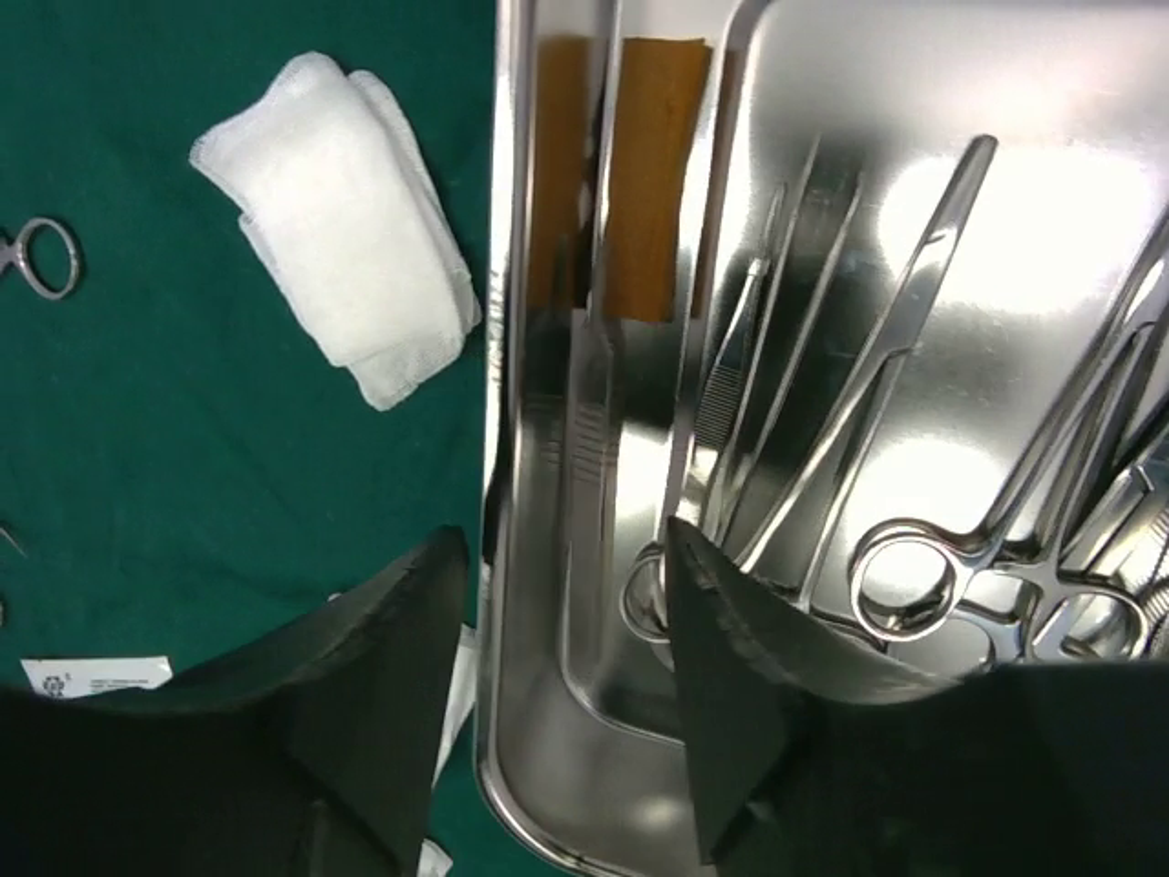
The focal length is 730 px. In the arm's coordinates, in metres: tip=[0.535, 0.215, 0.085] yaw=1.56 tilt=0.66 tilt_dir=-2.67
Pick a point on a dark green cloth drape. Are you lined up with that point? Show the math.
Dark green cloth drape: pixel (205, 479)
Spot straight below the gripper: (620, 476)
Offset right in the image ≈ -0.151 m
Offset up in the image ≈ -0.020 m
Image right, in the arm's axes = (cos(yaw), sin(yaw)) = (cos(1.56), sin(1.56)) = (0.011, 1.000)
Image up, in the arm's axes = (-sin(yaw), cos(yaw)) = (-1.000, 0.011)
Move = offset right × image right + offset up × image up = -0.151 × (0.011, 1.000) + (-0.020) × (-1.000, 0.011) = (0.018, -0.151) m
Target = tip + move = (0.535, 0.215) + (0.018, -0.151) = (0.553, 0.064) m
Length of the move = √(0.018² + (-0.151)²) = 0.152 m
Lined up (within 0.02 m)? 0.152 ≥ 0.02, so no
